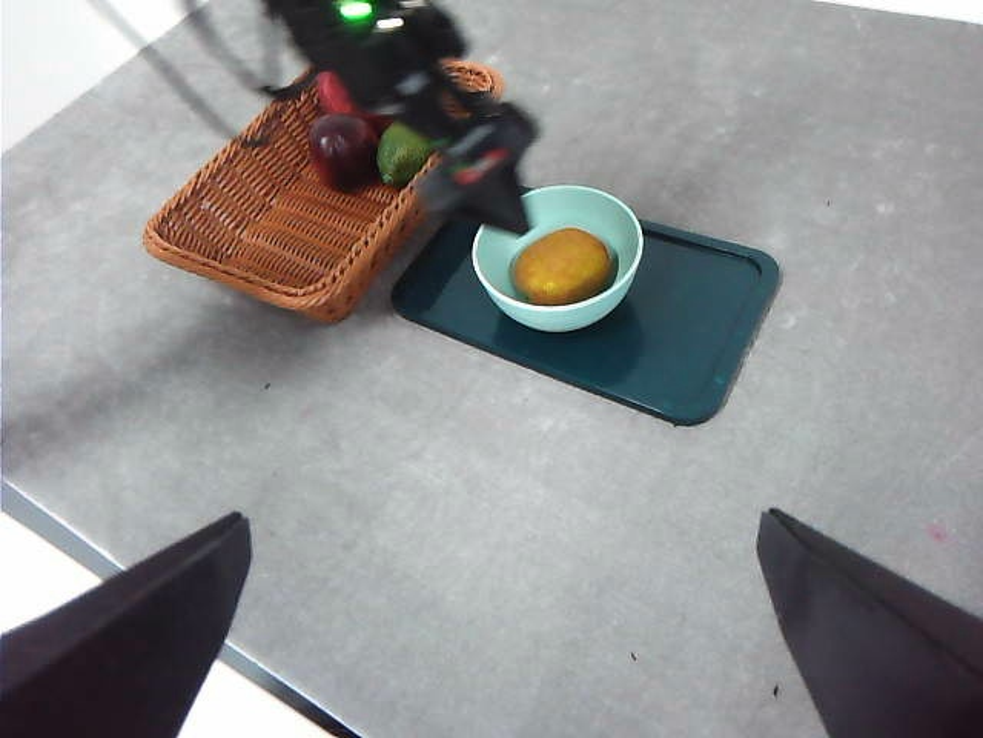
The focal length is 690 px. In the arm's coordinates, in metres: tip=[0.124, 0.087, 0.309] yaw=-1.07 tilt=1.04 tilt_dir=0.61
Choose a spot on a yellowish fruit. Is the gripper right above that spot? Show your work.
Yellowish fruit: pixel (564, 266)
Spot straight below the gripper: below the image
Offset right in the image ≈ 0.001 m
Offset up in the image ≈ 0.303 m
Image right, in the arm's axes = (cos(yaw), sin(yaw)) = (cos(-1.07), sin(-1.07)) = (0.480, -0.877)
Image up, in the arm's axes = (-sin(yaw), cos(yaw)) = (0.877, 0.480)
Move = offset right × image right + offset up × image up = 0.001 × (0.480, -0.877) + 0.303 × (0.877, 0.480) = (0.266, 0.145) m
Target = tip + move = (0.124, 0.087) + (0.266, 0.145) = (0.390, 0.232) m
Length of the move = √(0.266² + 0.145²) = 0.303 m
Lined up (within 0.02 m)? 0.303 ≥ 0.02, so no
